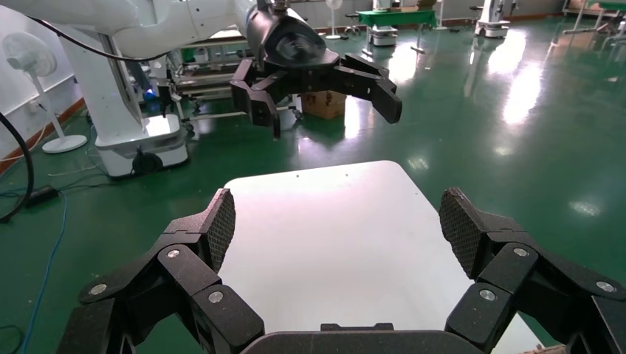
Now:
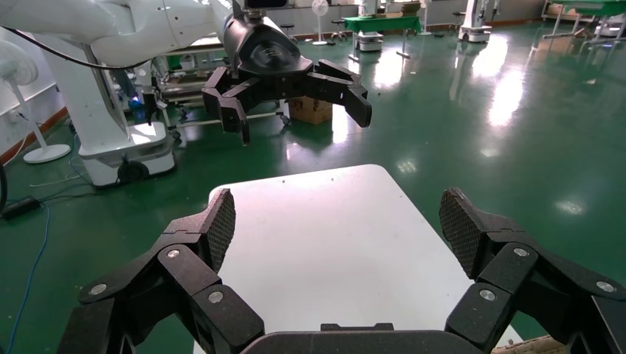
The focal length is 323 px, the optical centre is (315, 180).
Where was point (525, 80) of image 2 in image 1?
[543, 76]
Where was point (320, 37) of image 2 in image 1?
[333, 31]
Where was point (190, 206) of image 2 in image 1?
[202, 199]
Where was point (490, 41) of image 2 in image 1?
[508, 37]
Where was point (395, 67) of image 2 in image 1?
[409, 62]
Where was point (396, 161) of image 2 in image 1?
[407, 158]
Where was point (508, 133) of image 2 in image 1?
[525, 131]
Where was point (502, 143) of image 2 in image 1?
[518, 141]
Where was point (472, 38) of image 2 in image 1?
[488, 33]
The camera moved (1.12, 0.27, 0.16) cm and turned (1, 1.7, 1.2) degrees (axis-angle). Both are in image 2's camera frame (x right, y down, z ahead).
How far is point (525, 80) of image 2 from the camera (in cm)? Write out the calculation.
Match in image 1: (543, 76)
Lens distortion: small
Corrected for the turn = (543, 76) rotated by (-1, -1.7, -1.2) degrees = (526, 80)
Parallax in x = 526 - 525 = 1 px, too small to triangulate
Estimated depth: about 447.3 cm
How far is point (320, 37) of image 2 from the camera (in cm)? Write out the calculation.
Match in image 1: (333, 31)
Lens distortion: small
Corrected for the turn = (333, 31) rotated by (-1, -1.7, -1.2) degrees = (320, 38)
Parallax in y = 38 - 37 = 1 px, too small to triangulate
Estimated depth: about 707.1 cm
